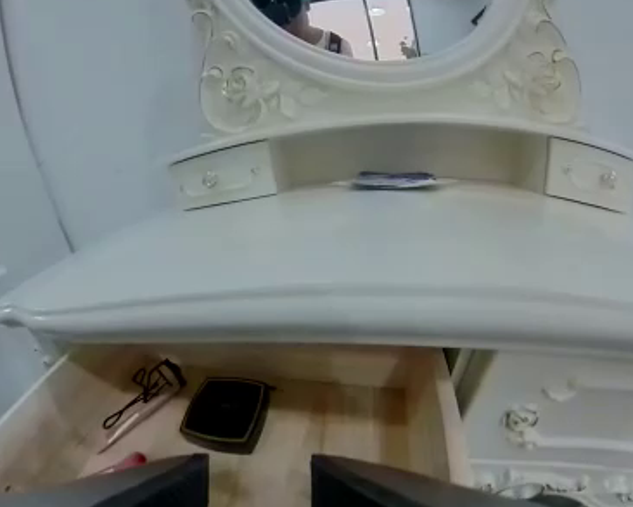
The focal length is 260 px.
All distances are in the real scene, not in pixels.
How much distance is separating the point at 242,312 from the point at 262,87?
1.475ft

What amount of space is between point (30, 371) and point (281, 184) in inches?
35.05

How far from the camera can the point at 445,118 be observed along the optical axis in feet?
1.080

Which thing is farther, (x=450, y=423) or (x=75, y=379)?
(x=75, y=379)

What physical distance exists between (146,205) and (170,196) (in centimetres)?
8.4

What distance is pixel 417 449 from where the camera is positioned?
140 millimetres

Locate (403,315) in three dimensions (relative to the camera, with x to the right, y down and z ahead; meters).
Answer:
(0.036, 0.024, 0.104)

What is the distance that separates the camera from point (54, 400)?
12.8cm

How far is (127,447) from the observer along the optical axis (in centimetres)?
14.3

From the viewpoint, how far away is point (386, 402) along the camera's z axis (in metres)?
0.199

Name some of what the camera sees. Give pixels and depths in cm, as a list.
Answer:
- small box [396, 180]: 36.4 cm
- white counter [388, 295]: 10.8 cm
- eyelash curler [146, 383]: 20.8 cm
- black compact [227, 412]: 17.5 cm

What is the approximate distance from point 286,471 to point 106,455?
16.5 cm

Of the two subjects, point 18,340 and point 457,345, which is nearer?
point 457,345

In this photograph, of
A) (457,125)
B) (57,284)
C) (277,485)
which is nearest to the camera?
(277,485)

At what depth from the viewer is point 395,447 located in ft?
0.528

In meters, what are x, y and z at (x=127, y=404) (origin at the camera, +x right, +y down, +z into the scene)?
(-0.189, 0.146, 0.187)

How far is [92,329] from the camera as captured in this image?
11.7cm

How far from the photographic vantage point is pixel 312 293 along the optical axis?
11.2cm
